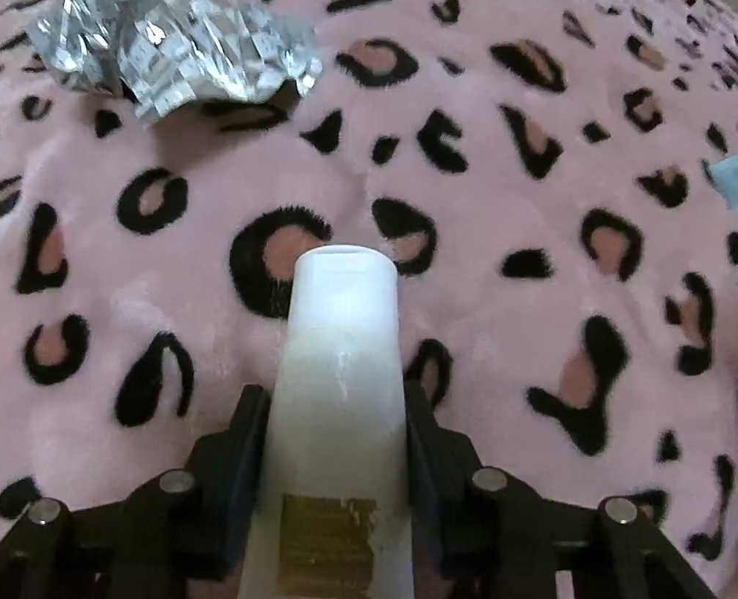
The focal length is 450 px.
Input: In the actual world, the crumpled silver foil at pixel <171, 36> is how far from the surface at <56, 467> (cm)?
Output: 15.1
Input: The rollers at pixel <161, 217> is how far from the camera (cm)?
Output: No rollers visible.
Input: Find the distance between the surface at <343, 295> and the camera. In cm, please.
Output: 10.9
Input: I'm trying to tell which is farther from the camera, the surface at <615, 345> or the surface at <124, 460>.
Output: surface at <615, 345>
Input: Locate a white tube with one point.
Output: <335, 426>
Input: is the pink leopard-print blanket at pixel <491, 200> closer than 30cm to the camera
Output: Yes.
